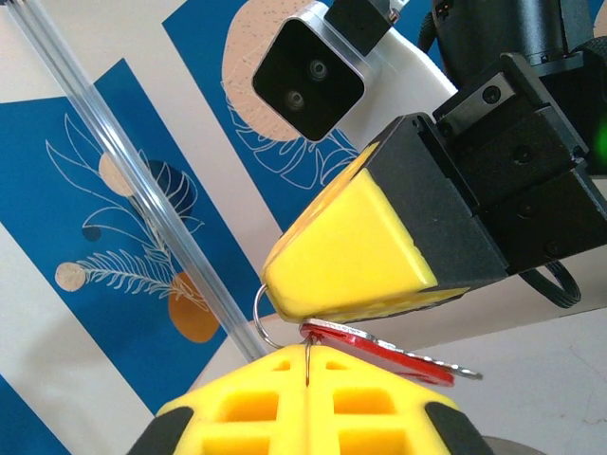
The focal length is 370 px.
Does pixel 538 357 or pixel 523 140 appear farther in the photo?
pixel 538 357

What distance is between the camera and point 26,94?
0.68 m

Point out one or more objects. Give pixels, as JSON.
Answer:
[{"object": "keyring", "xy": [256, 318]}, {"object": "red-headed key", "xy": [379, 347]}]

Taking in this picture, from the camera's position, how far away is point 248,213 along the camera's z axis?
0.78m

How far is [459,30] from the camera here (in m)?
0.18

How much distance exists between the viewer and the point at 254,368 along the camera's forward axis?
0.08 meters

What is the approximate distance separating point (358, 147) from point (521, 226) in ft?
0.28

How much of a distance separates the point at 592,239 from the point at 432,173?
0.164ft

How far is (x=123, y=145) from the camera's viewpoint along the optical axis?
789 millimetres

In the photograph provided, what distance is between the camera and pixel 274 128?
687 millimetres

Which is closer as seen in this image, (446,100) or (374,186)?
(374,186)

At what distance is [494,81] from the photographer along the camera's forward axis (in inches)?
4.78

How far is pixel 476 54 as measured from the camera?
0.18 metres

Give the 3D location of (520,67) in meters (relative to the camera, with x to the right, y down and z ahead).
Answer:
(0.068, -0.050, 0.117)

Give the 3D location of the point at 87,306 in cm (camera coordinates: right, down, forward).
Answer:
(-36.9, 13.6, 63.1)

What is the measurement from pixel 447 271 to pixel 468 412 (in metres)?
0.53

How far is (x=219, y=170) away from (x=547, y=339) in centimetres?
64.4

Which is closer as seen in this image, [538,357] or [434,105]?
[434,105]
